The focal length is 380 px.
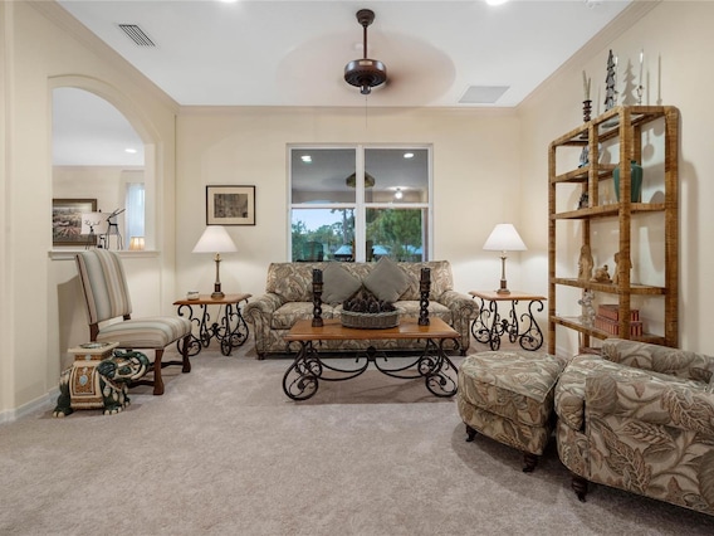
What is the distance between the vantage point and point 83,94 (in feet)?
14.2

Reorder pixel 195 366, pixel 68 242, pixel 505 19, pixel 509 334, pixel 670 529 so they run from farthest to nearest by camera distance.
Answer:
1. pixel 68 242
2. pixel 509 334
3. pixel 195 366
4. pixel 505 19
5. pixel 670 529

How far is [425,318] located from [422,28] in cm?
230

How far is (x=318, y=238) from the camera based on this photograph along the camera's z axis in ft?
16.2

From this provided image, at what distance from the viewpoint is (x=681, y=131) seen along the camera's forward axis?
239cm

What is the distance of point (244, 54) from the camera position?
3.44m

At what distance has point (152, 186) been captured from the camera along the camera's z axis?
4369mm

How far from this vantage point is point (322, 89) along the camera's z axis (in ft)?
13.5

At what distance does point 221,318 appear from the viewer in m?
4.67

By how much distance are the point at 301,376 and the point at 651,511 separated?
2269mm

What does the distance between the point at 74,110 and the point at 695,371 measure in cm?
641

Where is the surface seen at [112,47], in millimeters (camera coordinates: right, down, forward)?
(-2146, -1938, 3345)

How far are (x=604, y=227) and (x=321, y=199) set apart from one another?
313cm

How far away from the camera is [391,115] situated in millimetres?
4702

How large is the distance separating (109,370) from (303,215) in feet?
9.43

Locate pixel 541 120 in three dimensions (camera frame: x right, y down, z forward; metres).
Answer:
(2.05, -1.64, 4.16)

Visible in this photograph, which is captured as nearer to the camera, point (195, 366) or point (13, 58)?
point (13, 58)

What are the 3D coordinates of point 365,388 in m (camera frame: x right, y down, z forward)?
(0.07, 0.95, 2.98)

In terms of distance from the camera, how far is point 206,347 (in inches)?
169

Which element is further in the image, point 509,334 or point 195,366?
point 509,334

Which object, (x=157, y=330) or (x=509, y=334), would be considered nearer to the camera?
(x=157, y=330)

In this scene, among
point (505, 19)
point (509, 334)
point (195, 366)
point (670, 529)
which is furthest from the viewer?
point (509, 334)

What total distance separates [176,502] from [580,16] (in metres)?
4.04
